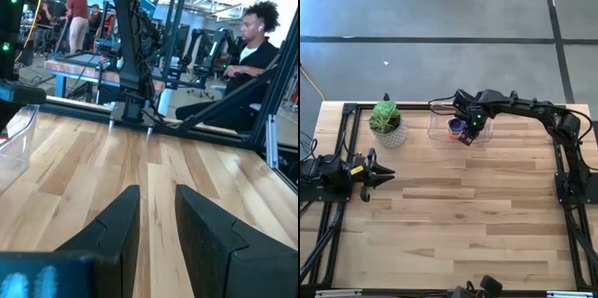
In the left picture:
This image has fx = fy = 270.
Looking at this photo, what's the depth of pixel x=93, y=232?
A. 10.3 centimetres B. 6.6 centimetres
B
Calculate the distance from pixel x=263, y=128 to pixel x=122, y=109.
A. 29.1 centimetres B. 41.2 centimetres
B
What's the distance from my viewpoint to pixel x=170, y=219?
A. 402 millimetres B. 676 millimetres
A
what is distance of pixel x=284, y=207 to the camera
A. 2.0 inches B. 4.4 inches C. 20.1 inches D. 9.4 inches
C
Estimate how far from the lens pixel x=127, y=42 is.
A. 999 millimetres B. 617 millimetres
B
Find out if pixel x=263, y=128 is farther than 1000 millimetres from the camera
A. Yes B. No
B
